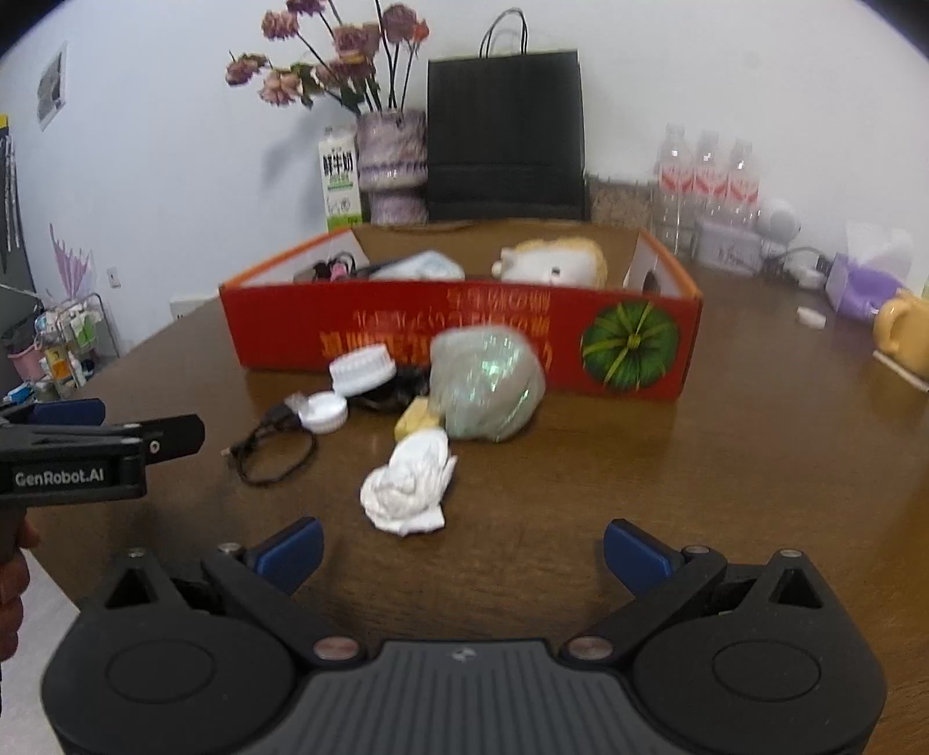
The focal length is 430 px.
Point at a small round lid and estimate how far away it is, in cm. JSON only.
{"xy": [366, 368], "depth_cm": 25.3}
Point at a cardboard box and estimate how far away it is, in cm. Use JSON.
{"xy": [624, 339], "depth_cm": 23.9}
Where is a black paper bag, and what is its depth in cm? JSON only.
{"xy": [504, 119], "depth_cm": 56.7}
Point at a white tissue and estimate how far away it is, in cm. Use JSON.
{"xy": [401, 496], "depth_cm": 18.1}
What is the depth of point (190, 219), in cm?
97.0
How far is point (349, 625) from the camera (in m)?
0.15
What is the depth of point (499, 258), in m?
0.45
